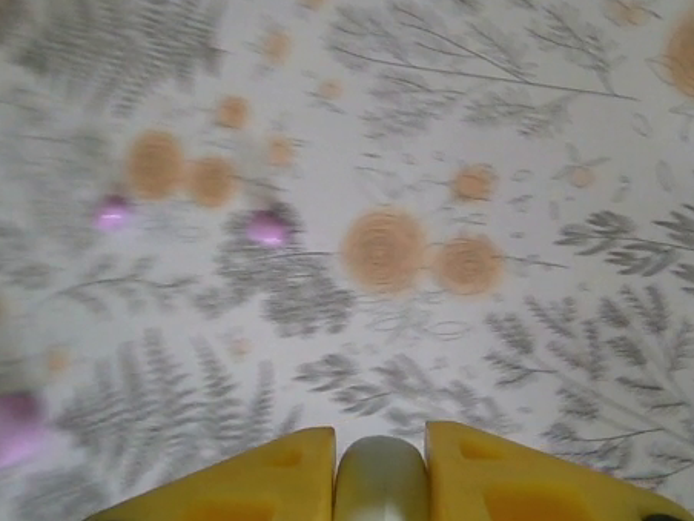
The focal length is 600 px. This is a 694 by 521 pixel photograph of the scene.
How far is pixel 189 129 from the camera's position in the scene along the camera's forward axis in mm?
337

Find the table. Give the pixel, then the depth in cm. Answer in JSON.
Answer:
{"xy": [524, 365], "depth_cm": 26.8}

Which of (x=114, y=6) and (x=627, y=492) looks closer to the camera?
(x=627, y=492)

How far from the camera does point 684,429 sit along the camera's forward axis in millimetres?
244

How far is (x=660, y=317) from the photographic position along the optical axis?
0.248 m

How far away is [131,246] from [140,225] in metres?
0.013

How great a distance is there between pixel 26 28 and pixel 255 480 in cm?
40.9

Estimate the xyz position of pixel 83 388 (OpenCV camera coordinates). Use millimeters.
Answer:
(-151, 73, 355)

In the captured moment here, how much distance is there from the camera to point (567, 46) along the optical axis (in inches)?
10.47

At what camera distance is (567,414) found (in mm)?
261

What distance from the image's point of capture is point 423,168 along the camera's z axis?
28.8cm

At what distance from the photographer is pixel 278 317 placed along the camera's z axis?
31.2 cm

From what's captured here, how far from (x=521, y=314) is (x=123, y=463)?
23.2 cm

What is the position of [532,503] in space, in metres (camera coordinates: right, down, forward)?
(0.022, 0.029, 0.073)

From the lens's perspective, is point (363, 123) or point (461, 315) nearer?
point (461, 315)

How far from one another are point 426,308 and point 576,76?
12.7 centimetres

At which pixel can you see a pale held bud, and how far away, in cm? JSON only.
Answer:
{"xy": [381, 504], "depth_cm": 8.1}

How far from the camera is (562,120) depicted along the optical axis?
0.265 metres

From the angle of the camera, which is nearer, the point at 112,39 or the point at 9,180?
the point at 112,39
